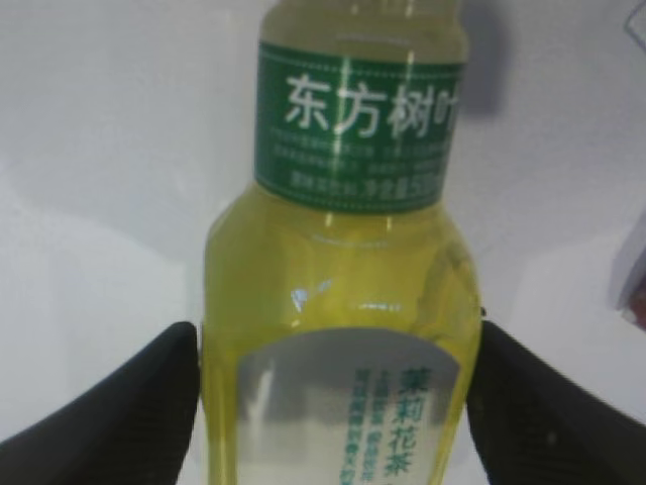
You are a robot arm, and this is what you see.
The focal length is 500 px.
State the lateral offset of the bottle at (341, 332) with respect to the gripper tips. Use meters.
right 0.001 m
